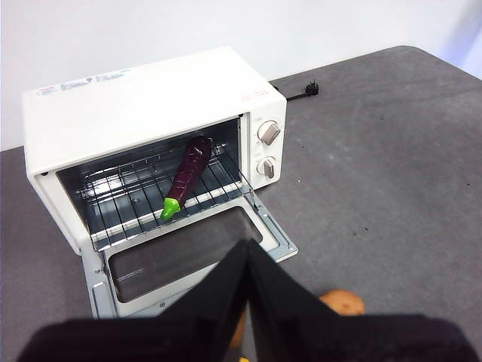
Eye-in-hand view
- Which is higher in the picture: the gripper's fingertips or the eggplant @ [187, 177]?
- The eggplant @ [187, 177] is higher in the picture.
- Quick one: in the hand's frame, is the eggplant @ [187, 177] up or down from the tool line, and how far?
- The gripper should go 4.3 in down.
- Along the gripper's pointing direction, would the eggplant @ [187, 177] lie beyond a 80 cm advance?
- No.
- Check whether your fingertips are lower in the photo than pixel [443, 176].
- Yes.
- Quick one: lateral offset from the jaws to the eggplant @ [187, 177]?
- Roughly 3.7 in left.
